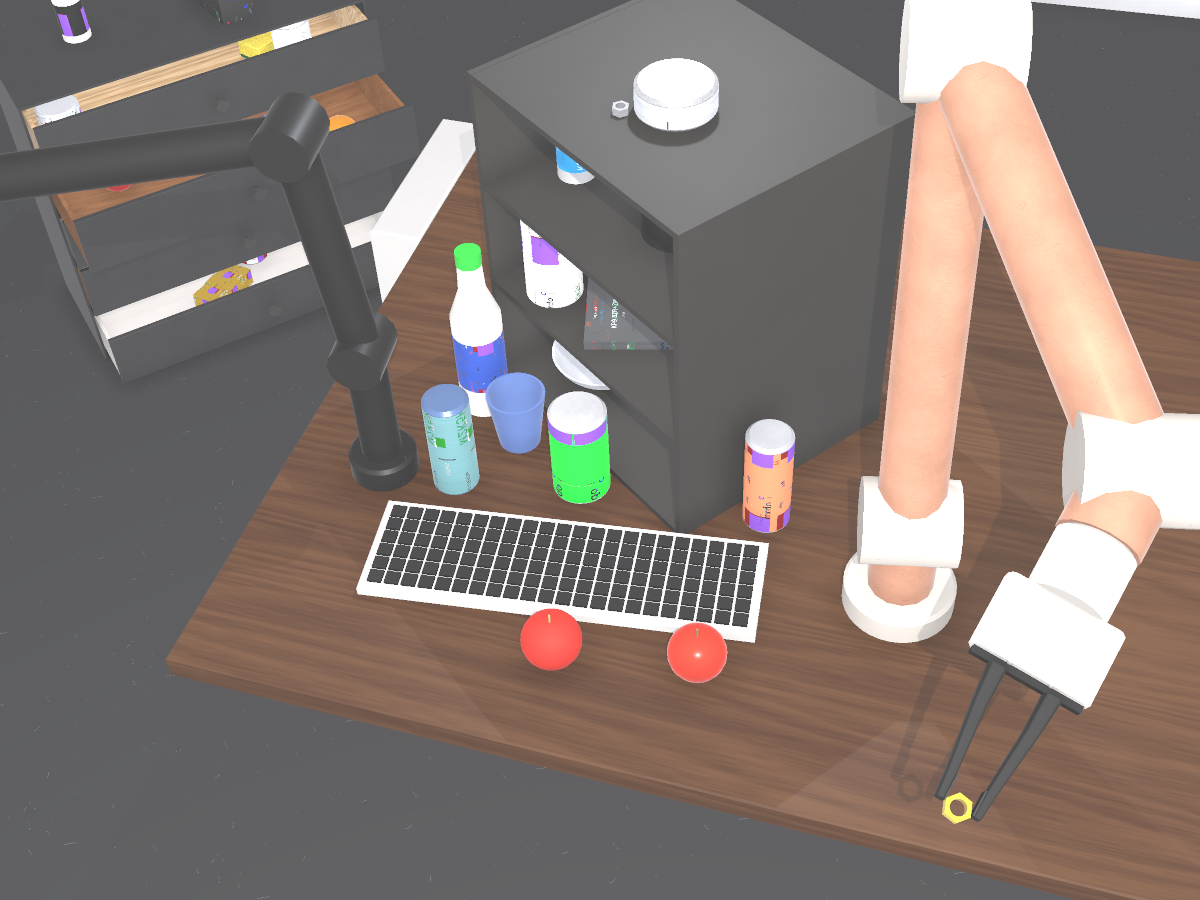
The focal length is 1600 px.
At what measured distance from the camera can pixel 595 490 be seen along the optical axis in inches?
71.29

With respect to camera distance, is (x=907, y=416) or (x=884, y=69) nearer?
(x=907, y=416)

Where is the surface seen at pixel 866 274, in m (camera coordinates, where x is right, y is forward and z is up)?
(0.284, 1.707, 0.187)

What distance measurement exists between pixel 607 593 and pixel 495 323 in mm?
349

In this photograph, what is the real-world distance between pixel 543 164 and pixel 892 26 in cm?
270.3

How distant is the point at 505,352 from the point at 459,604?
1.089 ft

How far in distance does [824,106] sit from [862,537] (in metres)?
0.43

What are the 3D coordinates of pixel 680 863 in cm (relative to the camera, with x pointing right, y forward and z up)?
(12.9, 255.8, -66.1)

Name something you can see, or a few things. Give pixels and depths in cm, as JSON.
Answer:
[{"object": "can", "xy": [450, 438], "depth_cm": 177.1}, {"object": "nut", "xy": [966, 805], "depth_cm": 117.0}]

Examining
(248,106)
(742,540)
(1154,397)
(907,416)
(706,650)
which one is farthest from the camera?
(248,106)

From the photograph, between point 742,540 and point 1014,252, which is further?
point 742,540

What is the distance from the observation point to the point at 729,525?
70.66 inches

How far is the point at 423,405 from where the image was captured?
69.22 inches

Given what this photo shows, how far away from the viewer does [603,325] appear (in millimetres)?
1797

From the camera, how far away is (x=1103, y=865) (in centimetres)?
148.7

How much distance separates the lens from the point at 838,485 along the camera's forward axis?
1830mm

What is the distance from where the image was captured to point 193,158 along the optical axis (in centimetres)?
153.9

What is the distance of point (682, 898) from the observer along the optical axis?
251.5 centimetres
